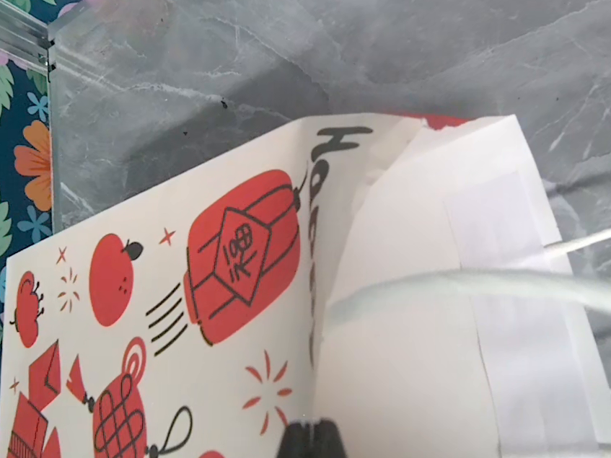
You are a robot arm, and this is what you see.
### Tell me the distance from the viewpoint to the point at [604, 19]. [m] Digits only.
0.251

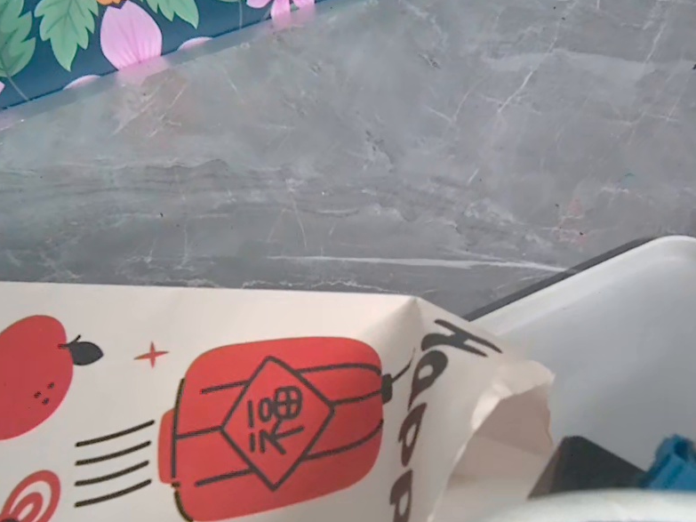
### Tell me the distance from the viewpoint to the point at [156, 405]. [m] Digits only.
0.166

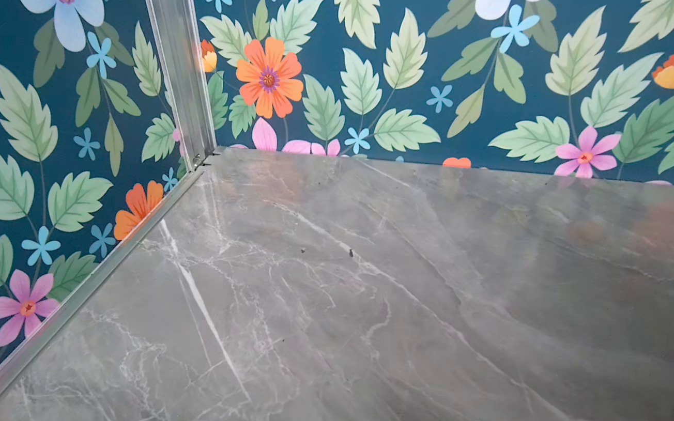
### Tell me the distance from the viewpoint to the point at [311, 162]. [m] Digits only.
0.425

